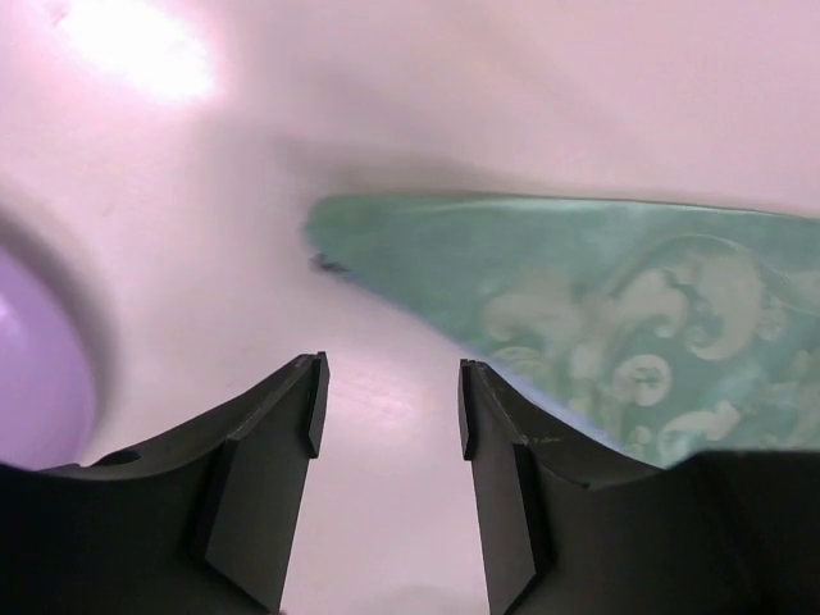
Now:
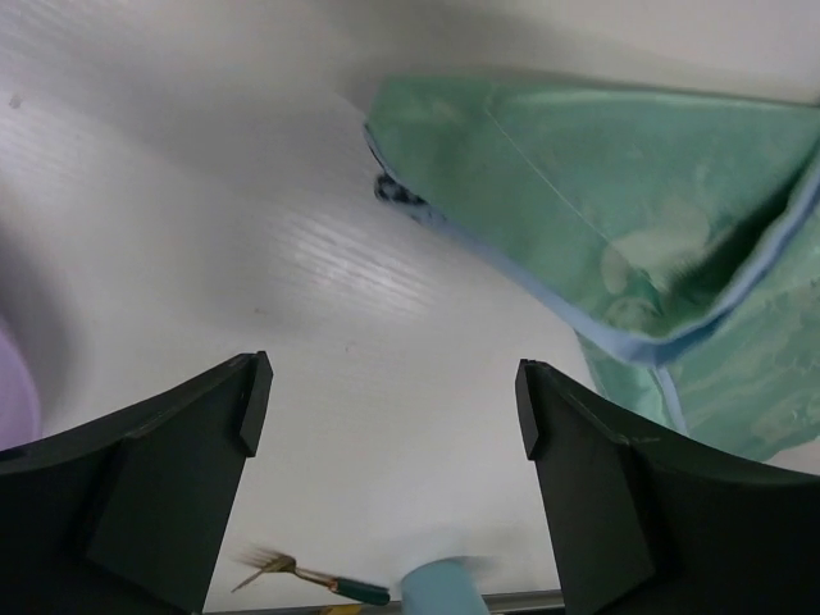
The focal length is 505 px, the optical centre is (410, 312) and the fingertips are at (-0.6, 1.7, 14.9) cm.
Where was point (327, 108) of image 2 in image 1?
[279, 220]
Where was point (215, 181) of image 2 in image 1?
[208, 263]
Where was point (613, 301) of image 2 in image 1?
[501, 347]
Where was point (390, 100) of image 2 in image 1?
[319, 214]
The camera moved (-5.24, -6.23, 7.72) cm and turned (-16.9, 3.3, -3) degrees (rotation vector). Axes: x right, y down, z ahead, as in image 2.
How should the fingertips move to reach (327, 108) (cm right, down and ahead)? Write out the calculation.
Match in image 1: (279, 220)
Lens distortion: small
With the camera's turn undone = (279, 220) rotated by (16.9, -3.3, 3) degrees = (241, 40)
Shift in x = 241 − 327 = -86 px
Pixels from centre = 241 − 410 = -169 px
Depth = (focal length × move right − pixels from centre × move ahead) ÷ shift = (505 × (-5.24) − (-169) × 7.72) ÷ (-86) = (-2646.2 − (-1304.68)) ÷ (-86) = -1341.52 ÷ (-86) = 15.6 cm
Right of the camera = (x − centre x) × depth ÷ focal length = (327 − 410) × 15.6 ÷ 505 = -2.6 cm
Down from the camera = (y − centre y) × depth ÷ focal length = (108 − 312) × 15.6 ÷ 505 = -6.3 cm
From the fingertips = (right, down, depth) − fingertips = (-2.6, -6.3, 15.6) − (-0.6, 1.7, 14.9) = (-2.0, -8.0, 0.7) cm
Between the fingers? no
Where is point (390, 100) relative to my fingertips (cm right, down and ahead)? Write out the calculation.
Match in image 1: (319, 214)
Lens distortion: small
With the camera's turn undone = (319, 214) rotated by (16.9, -3.3, 3) degrees = (286, 36)
Shift in x = 286 − 390 = -104 px
Pixels from centre = 286 − 410 = -124 px
Depth = (focal length × move right − pixels from centre × move ahead) ÷ shift = (505 × (-5.24) − (-124) × 7.72) ÷ (-104) = (-2646.2 − (-957.28)) ÷ (-104) = -1688.92 ÷ (-104) = 16.2 cm
Right of the camera = (x − centre x) × depth ÷ focal length = (390 − 410) × 16.2 ÷ 505 = -0.6 cm
Down from the camera = (y − centre y) × depth ÷ focal length = (100 − 312) × 16.2 ÷ 505 = -6.8 cm
From the fingertips = (right, down, depth) − fingertips = (-0.6, -6.8, 16.2) − (-0.6, 1.7, 14.9) = (0.0, -8.5, 1.3) cm
Between the fingers? no
